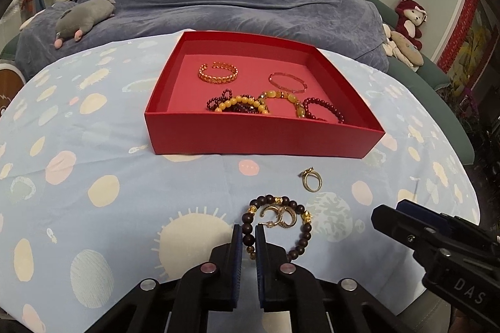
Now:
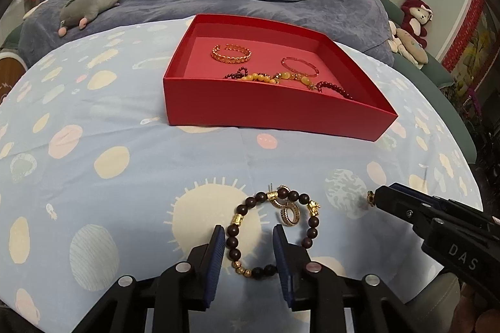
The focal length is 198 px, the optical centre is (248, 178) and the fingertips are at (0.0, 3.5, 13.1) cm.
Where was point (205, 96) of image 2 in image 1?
[186, 129]
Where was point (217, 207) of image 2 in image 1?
[199, 236]
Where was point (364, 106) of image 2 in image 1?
[350, 127]
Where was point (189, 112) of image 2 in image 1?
[173, 142]
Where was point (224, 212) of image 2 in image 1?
[205, 240]
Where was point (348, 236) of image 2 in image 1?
[328, 258]
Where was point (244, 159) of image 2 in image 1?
[225, 188]
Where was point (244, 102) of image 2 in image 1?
[225, 132]
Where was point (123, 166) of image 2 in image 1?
[114, 196]
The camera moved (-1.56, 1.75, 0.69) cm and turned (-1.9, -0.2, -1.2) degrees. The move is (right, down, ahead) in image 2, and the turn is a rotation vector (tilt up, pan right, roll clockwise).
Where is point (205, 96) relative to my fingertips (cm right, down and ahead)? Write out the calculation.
In image 1: (186, 129)
Lens distortion: too large to triangulate
Depth ~ 14.3 cm
Right of the camera ~ -3.3 cm
Down from the camera ~ -6.4 cm
Offset = (right, down, depth) - fingertips = (-3.3, -6.4, 14.3) - (0.0, 3.5, 13.1) = (-3.3, -9.9, 1.2) cm
Is that point where the fingertips would close? no
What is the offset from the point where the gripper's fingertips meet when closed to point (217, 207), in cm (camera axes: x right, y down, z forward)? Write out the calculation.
In image 1: (199, 236)
Lens distortion: too large to triangulate
Depth ~ 13.6 cm
Right of the camera = (x - centre x) * depth / focal length = (217 - 248) * 13.6 / 198 = -2.1 cm
Down from the camera = (y - centre y) * depth / focal length = (207 - 178) * 13.6 / 198 = 2.0 cm
Offset = (right, down, depth) - fingertips = (-2.1, 2.0, 13.6) - (0.0, 3.5, 13.1) = (-2.1, -1.5, 0.5) cm
Is that point where the fingertips would close? maybe
